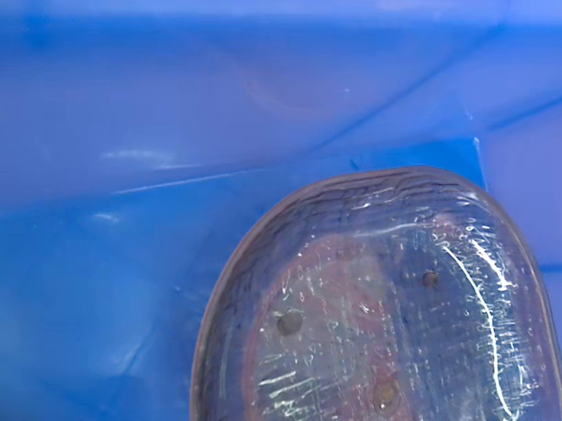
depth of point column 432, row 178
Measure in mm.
about 152 millimetres

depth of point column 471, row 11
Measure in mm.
about 77 millimetres

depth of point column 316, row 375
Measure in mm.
about 147 millimetres

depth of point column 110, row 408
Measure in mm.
about 133 millimetres

